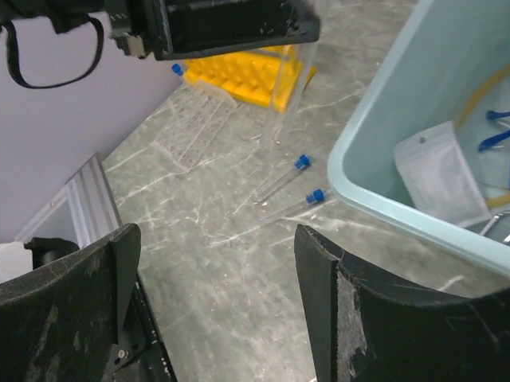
Which direction must the white pouch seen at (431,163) be moved, horizontally, to be centred in the photograph?
(A) left
(B) right
A
moving the gripper 50 cm forward: do the fingertips end up short of the teal bin seen at (464,36)?
(A) Yes
(B) No
B
relative to the white pouch, is the teal bin seen at (464,36) down or up in the photo
(A) down
(B) up
B
Is the gripper to the left or right of the teal bin seen at (464,36) in the image?
(A) left
(B) right
A
